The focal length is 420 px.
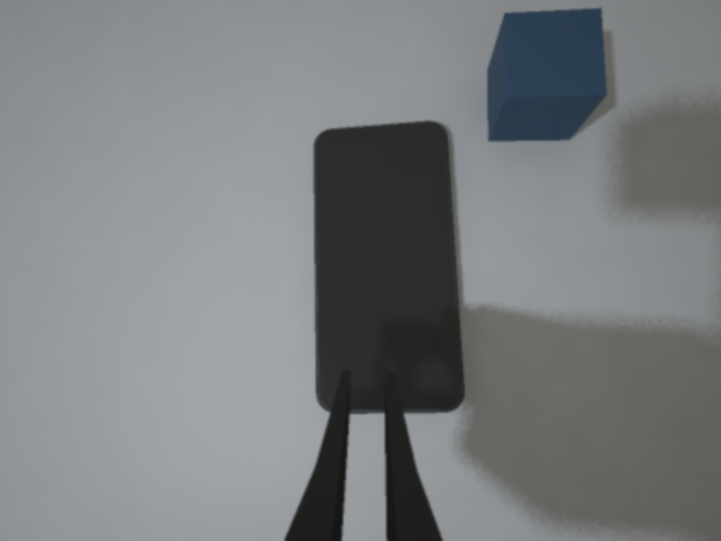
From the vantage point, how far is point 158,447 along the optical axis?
21.3 cm

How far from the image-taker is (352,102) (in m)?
0.232

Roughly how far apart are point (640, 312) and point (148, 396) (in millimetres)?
248

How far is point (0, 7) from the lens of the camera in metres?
0.269

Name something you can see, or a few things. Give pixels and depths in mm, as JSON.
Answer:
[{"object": "phone", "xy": [386, 268], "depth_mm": 206}, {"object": "block", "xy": [545, 75], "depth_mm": 179}]

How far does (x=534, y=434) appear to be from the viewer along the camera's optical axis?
0.639 feet

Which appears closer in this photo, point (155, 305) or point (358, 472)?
point (358, 472)

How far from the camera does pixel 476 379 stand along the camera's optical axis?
20.1cm

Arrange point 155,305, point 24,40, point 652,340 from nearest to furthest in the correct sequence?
point 652,340
point 155,305
point 24,40

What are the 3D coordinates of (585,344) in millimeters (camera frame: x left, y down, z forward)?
(-107, 35, 199)

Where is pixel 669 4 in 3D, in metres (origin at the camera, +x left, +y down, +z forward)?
(-0.164, -0.141, 0.221)

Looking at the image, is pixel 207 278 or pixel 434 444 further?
pixel 207 278

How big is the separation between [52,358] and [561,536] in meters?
0.270

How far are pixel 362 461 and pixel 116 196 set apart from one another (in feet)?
0.649

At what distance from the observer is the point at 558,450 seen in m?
0.193

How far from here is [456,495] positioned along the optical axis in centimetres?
19.4

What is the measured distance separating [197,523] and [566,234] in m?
0.231

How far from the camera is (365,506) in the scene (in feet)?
0.648
